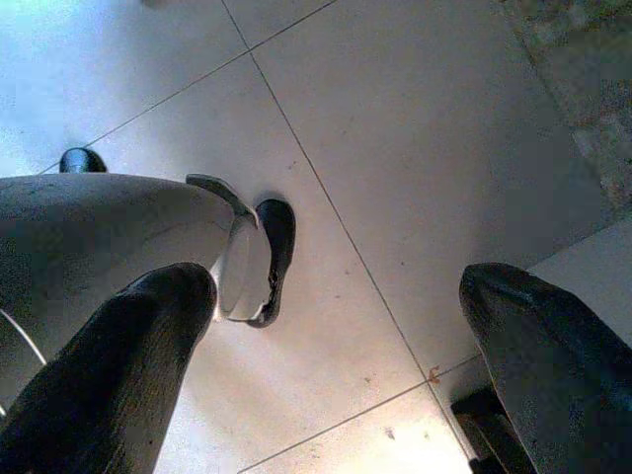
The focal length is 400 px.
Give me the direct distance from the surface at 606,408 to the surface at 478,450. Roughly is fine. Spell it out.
Sixty-eight centimetres

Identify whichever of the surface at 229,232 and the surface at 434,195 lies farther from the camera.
The surface at 434,195

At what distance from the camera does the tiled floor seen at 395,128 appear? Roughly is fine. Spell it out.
Fifty-nine centimetres

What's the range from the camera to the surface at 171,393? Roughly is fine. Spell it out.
Eight centimetres

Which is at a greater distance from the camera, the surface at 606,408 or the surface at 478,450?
The surface at 478,450

